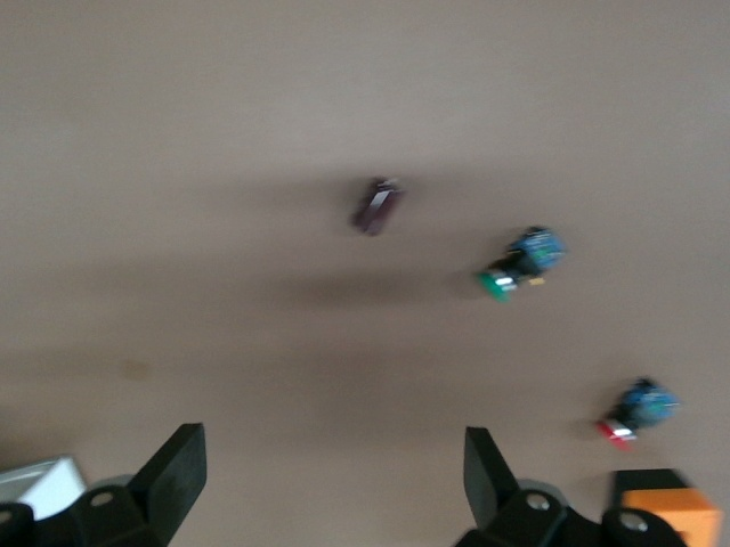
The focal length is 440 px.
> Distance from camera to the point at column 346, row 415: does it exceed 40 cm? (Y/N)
Y.
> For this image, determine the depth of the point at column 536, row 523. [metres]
Approx. 0.097 m.
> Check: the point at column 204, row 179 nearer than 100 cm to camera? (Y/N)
Y.
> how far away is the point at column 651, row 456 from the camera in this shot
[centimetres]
Approx. 51.4 cm.
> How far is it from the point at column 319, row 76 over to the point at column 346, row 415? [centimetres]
Approx. 35.2 cm.
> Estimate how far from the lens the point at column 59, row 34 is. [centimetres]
Approx. 38.8 cm.
